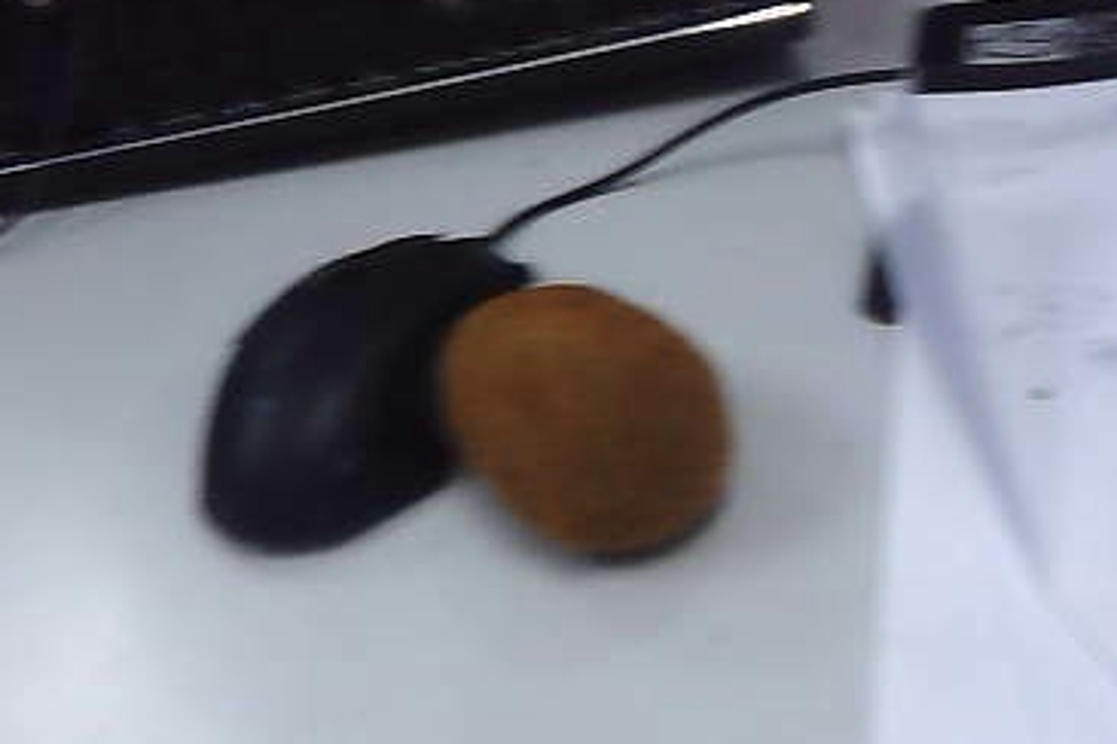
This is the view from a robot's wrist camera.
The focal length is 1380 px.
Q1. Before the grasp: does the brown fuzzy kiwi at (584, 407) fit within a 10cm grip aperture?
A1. yes

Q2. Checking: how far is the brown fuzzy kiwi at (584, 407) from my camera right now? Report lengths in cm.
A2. 29.1cm

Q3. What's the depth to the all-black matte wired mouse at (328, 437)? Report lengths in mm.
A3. 331mm

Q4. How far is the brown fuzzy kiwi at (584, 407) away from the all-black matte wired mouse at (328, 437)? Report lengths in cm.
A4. 7.3cm

